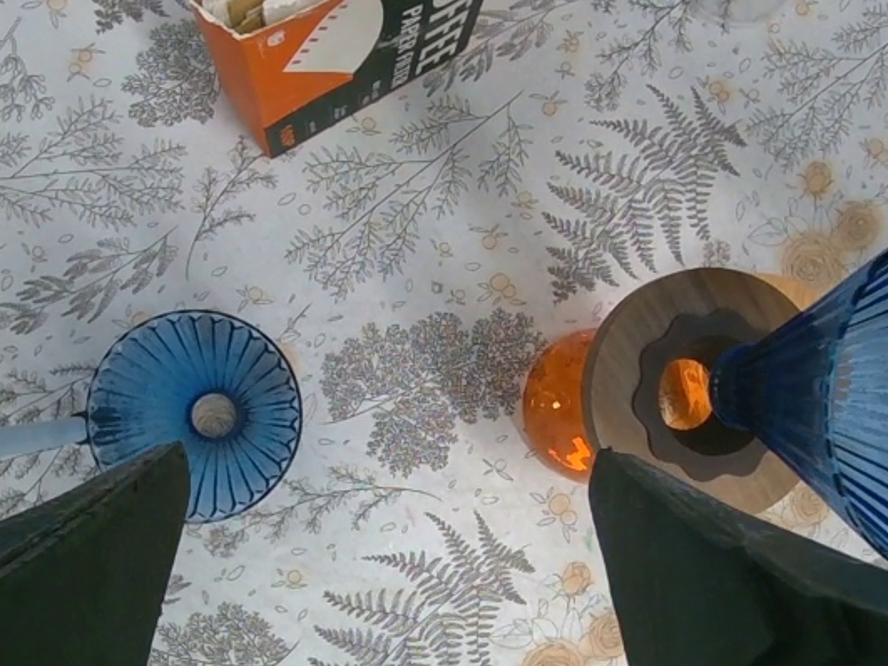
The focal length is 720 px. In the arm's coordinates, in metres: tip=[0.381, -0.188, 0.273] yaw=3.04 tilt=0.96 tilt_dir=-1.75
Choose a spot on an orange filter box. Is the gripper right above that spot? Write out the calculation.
Orange filter box: pixel (320, 62)
Where the gripper would land: (345, 449)
Error right in the picture ≈ -0.016 m
Error up in the picture ≈ 0.179 m
Picture right, in the arm's axes = (cos(yaw), sin(yaw)) = (cos(3.04), sin(3.04)) = (-0.995, 0.101)
Picture up, in the arm's axes = (-sin(yaw), cos(yaw)) = (-0.101, -0.995)
Move = error right * picture right + error up * picture up = -0.016 * (-0.995, 0.101) + 0.179 * (-0.101, -0.995) = (-0.002, -0.180) m
New position = tip + move = (0.381, -0.188) + (-0.002, -0.180) = (0.379, -0.368) m
Length of the move = sqrt((-0.002)^2 + (-0.180)^2) = 0.180 m
Lined up (within 0.02 m)? 0.180 >= 0.02, so no
